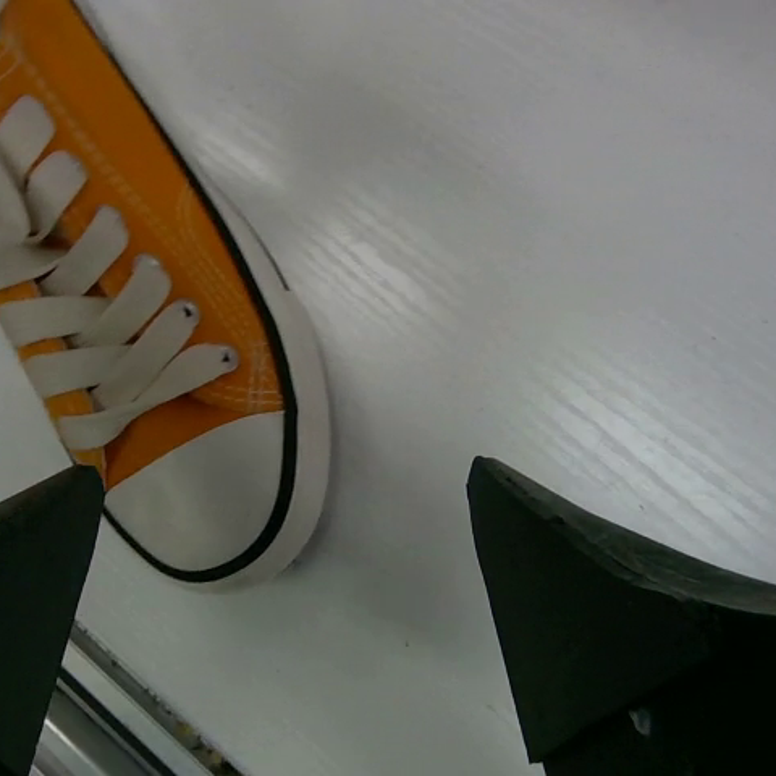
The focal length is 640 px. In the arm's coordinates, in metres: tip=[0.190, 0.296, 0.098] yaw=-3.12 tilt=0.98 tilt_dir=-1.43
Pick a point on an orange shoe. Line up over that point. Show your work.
Orange shoe: at (160, 335)
Going straight down, the gripper lands at: (314, 469)
Offset right in the image ≈ -0.041 m
Offset up in the image ≈ 0.040 m
Image right, in the arm's axes = (cos(yaw), sin(yaw)) = (cos(-3.12), sin(-3.12)) = (-1.000, -0.022)
Image up, in the arm's axes = (-sin(yaw), cos(yaw)) = (0.022, -1.000)
Move = offset right × image right + offset up × image up = -0.041 × (-1.000, -0.022) + 0.040 × (0.022, -1.000) = (0.042, -0.039) m
New position = tip + move = (0.190, 0.296) + (0.042, -0.039) = (0.232, 0.257) m
Distance to move = √(0.042² + (-0.039)²) = 0.057 m
Lined up to begin with (within 0.02 m)? 0.057 ≥ 0.02, so no
